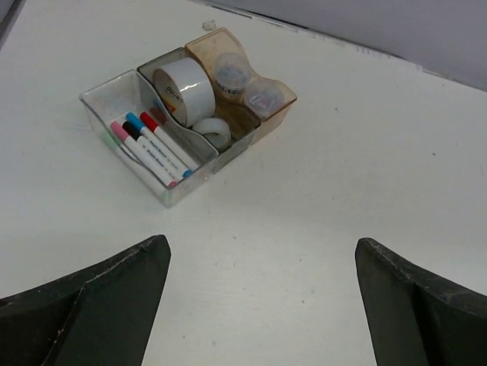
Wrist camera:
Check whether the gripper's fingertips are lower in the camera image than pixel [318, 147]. Yes.
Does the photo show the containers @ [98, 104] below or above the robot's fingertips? In the photo, the containers @ [98, 104] is above the robot's fingertips.
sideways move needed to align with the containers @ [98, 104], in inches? That's 8.5 in left.
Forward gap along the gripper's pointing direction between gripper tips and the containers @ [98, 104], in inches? That'd be 11.1 in.
